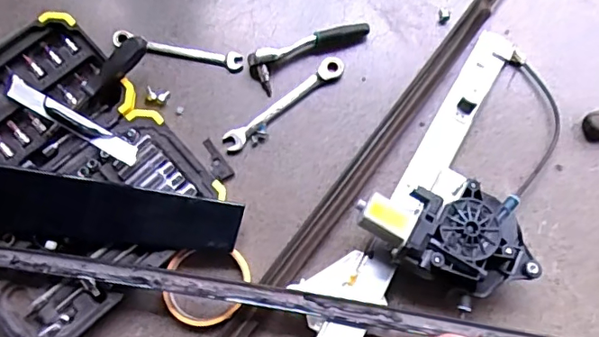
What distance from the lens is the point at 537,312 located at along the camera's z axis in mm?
590

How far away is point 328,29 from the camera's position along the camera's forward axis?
640mm

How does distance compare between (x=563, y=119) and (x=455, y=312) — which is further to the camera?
(x=563, y=119)

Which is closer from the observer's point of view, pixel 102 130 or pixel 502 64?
pixel 102 130

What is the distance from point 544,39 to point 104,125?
0.537 m

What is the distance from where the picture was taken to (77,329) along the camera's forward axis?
54.2cm

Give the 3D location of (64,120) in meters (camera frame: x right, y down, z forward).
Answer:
(-0.259, -0.053, 0.587)

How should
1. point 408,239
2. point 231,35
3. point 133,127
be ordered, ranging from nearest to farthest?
point 408,239, point 133,127, point 231,35

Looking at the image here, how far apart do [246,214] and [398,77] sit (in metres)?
0.245

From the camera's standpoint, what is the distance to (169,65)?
635 millimetres

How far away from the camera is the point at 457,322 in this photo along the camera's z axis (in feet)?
1.821

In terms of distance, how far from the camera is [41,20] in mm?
608

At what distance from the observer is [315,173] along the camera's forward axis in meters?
0.615

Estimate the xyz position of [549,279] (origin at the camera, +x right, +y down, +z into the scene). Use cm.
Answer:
(28.0, 12.4, 59.8)

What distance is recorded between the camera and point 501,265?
0.562 m

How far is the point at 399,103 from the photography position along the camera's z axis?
628 mm

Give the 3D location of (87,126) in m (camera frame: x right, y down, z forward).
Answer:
(-0.231, -0.046, 0.583)

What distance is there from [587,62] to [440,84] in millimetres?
191

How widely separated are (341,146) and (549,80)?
268 millimetres

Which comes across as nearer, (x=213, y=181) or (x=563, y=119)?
(x=213, y=181)

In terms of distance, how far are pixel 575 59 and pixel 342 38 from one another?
0.289 metres

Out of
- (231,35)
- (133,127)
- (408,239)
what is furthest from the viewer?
(231,35)

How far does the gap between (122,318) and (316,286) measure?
20.8 centimetres
